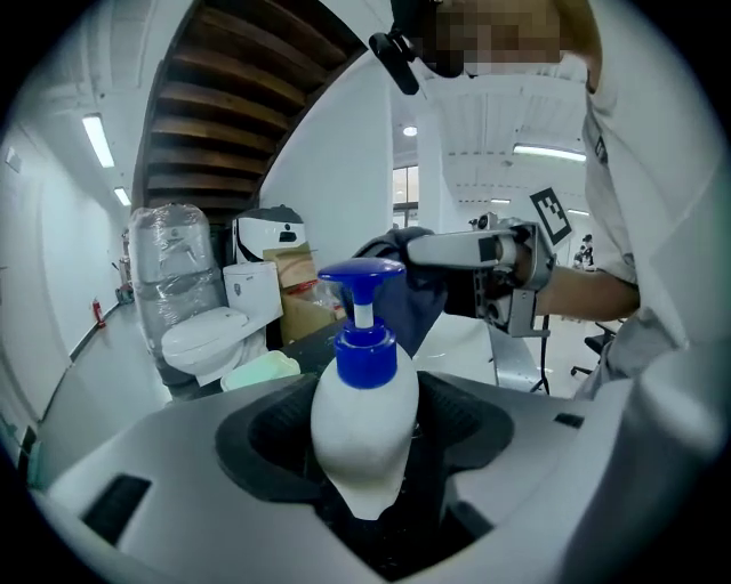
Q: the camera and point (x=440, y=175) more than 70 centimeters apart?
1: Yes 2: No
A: 1: Yes
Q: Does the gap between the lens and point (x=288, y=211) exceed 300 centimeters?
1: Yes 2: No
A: 2: No
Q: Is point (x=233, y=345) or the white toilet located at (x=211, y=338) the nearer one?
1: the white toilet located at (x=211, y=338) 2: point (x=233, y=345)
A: 1: the white toilet located at (x=211, y=338)
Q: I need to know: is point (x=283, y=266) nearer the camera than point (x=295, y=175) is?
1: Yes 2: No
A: 1: Yes
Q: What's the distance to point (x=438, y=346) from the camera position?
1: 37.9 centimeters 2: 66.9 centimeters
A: 1: 37.9 centimeters
